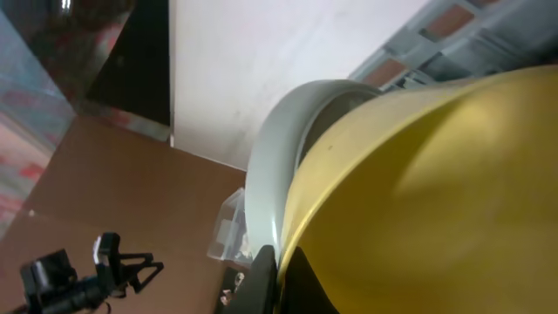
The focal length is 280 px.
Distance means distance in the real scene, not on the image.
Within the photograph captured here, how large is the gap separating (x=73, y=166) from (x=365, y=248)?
1188 mm

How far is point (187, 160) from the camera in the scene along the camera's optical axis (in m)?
1.21

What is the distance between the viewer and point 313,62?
1.885 feet

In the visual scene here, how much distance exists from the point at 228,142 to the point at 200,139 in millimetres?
119

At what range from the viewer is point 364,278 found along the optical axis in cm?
14.3

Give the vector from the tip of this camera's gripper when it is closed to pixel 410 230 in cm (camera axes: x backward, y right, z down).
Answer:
(-5.1, 6.9, 0.4)

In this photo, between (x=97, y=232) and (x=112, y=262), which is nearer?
(x=112, y=262)

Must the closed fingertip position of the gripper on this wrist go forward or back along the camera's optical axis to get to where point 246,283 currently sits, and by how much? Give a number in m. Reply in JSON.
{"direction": "back", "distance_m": 0.028}

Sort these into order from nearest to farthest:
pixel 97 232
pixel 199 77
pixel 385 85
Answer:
pixel 385 85, pixel 199 77, pixel 97 232

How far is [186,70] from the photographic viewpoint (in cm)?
69.9

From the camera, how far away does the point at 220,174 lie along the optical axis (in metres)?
1.26

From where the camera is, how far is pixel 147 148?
116.2 centimetres

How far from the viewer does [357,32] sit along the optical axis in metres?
0.48

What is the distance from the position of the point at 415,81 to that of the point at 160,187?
3.482 ft

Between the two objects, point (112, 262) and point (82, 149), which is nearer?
point (112, 262)

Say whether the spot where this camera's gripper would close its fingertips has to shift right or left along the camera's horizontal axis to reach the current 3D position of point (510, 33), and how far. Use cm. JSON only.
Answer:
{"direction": "right", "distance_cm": 18.2}

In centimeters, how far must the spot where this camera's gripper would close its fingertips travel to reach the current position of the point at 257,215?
5.4

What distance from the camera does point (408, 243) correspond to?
0.478 feet

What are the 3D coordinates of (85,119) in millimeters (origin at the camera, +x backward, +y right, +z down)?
(-1099, -750, -146)

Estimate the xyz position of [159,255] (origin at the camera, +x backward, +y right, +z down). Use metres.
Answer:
(-1.055, -0.437, 0.373)

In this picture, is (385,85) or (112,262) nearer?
(385,85)

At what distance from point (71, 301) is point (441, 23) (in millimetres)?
707

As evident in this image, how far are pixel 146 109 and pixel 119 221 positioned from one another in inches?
16.85

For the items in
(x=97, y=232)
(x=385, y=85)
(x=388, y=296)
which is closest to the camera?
(x=388, y=296)

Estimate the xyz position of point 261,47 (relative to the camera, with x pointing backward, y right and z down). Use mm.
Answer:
(-569, -29, -219)

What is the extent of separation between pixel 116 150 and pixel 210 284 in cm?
63.4

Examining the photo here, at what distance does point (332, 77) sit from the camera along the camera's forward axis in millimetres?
600
